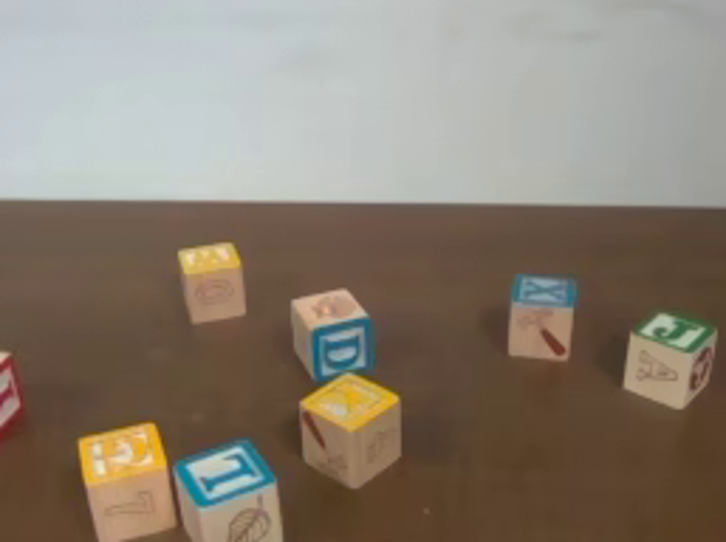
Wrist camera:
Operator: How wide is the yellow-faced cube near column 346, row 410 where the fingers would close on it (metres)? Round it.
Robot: 0.04
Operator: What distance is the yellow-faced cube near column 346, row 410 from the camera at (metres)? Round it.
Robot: 0.37
